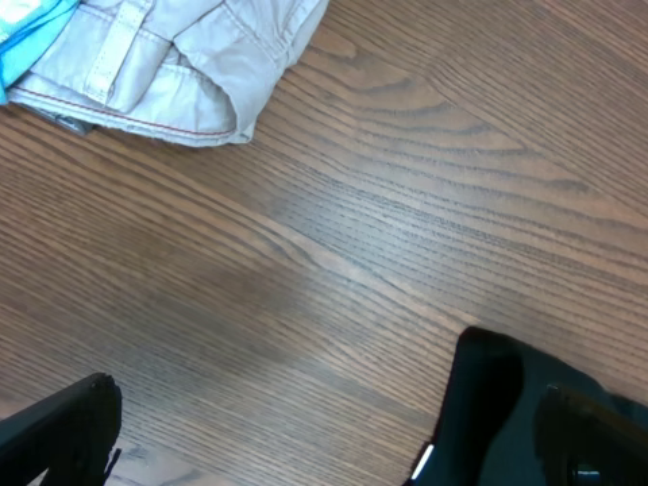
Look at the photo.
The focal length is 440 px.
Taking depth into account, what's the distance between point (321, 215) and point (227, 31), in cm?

About 11.7 centimeters.

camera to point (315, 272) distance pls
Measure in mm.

About 281 millimeters.

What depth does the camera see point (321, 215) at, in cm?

About 28.1 centimeters.

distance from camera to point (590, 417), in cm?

About 7.5 centimeters.

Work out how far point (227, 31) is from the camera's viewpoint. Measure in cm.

About 22.1 centimeters.

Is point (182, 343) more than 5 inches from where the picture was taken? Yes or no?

Yes.

